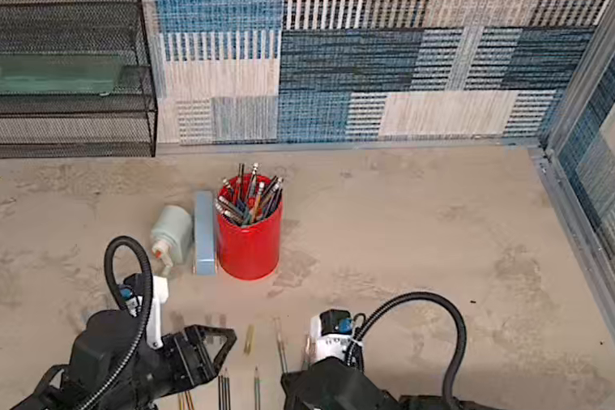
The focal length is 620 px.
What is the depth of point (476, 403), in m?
0.591
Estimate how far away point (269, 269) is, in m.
1.042
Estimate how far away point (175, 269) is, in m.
1.045
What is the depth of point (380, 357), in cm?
95.2
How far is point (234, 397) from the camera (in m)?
0.906
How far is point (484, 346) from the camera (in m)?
0.959
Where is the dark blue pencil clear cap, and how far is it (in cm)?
(223, 397), 90.6 cm
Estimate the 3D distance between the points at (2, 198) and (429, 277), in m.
0.790
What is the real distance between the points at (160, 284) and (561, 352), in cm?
64.0
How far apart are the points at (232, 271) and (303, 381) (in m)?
0.404
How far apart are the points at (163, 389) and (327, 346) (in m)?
0.207
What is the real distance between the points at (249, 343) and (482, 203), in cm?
52.1
